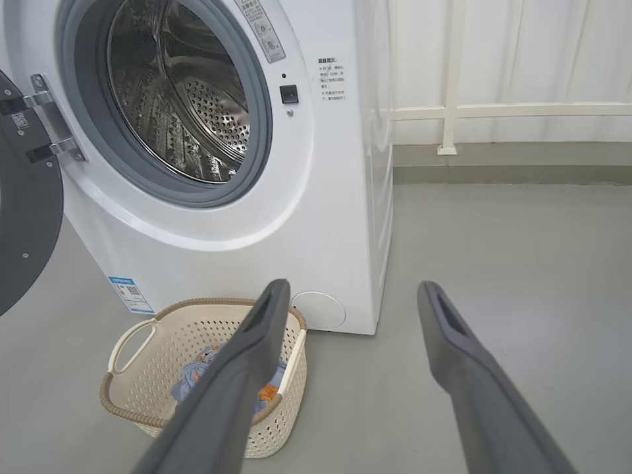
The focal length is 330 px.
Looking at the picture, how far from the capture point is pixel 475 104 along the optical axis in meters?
1.070

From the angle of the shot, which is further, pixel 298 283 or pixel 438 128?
pixel 438 128

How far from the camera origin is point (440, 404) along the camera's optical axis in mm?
500

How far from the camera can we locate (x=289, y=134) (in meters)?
0.439

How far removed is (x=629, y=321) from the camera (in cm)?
55.7

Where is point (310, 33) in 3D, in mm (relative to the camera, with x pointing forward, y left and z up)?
(350, 6, 217)

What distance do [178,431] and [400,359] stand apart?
0.578m

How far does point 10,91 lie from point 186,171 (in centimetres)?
24.5

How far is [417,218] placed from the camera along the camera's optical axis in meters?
0.963

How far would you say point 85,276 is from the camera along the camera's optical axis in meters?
0.965

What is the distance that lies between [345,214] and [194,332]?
36.5cm

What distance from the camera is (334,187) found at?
0.447 meters

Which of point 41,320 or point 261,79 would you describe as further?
point 41,320

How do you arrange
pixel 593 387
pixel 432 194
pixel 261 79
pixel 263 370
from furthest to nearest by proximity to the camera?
1. pixel 432 194
2. pixel 593 387
3. pixel 261 79
4. pixel 263 370

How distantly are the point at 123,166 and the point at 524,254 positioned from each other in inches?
33.56

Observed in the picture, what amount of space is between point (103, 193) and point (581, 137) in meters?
1.427

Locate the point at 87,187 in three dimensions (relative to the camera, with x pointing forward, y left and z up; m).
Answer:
(0.578, 0.384, 0.083)

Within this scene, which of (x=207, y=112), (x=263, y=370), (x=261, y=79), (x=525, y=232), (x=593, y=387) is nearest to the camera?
(x=263, y=370)

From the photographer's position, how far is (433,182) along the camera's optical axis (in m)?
1.137

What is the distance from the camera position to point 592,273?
0.670 metres

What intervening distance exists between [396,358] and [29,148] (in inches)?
25.86

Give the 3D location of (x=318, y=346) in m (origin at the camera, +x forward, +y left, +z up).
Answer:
(0.629, -0.006, -0.210)
